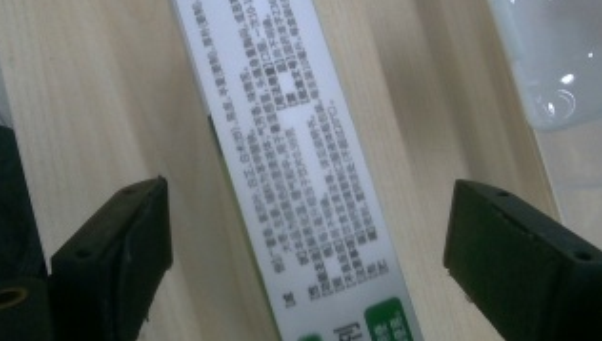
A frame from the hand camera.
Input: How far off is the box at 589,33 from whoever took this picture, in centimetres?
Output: 12 cm
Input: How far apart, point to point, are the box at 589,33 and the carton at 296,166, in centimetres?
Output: 10 cm
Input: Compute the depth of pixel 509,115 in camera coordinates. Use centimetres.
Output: 19 cm
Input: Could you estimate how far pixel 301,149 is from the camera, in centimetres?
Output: 8 cm
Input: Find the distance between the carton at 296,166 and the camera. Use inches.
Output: 3 in
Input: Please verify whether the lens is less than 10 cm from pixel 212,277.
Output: No
